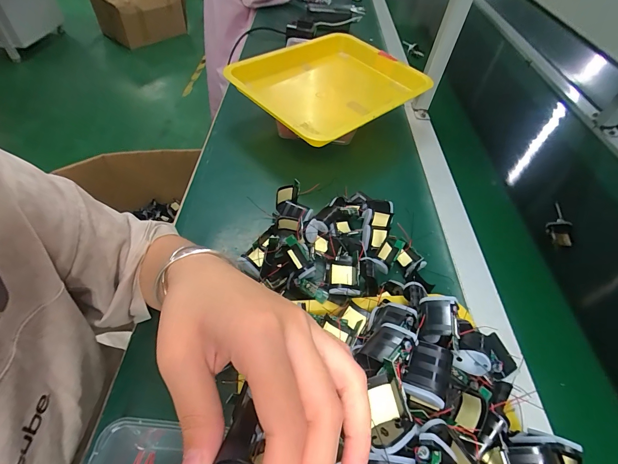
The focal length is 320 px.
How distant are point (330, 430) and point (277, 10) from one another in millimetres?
1109

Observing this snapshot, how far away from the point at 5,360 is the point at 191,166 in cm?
94.0

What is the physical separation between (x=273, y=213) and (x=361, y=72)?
396 millimetres

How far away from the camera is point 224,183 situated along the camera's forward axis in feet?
1.645

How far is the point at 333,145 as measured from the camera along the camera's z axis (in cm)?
59.8

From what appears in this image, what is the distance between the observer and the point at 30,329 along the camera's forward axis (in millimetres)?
224

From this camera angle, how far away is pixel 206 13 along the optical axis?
1.058 metres

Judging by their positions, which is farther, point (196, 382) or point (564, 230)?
point (564, 230)

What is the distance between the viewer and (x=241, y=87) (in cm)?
52.9

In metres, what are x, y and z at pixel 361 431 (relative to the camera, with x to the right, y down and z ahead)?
(0.023, 0.088, 0.140)

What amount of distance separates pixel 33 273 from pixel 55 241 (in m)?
0.026

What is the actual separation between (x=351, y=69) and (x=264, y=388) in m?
0.689

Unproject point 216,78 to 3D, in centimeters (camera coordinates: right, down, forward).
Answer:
(-34.9, -57.6, 119.2)

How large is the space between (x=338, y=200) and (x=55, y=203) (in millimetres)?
349

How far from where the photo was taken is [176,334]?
0.477 ft

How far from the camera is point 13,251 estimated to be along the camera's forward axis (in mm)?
210

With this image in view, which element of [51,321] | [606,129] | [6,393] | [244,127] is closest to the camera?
[6,393]

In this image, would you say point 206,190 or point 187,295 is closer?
point 187,295

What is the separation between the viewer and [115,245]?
0.273 metres

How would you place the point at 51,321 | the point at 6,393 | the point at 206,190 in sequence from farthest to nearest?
the point at 206,190 → the point at 51,321 → the point at 6,393

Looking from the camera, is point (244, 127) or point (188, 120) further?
point (188, 120)

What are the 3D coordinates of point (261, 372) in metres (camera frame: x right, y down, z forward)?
(-0.019, 0.055, 0.124)

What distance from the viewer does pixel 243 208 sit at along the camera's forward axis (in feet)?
1.552
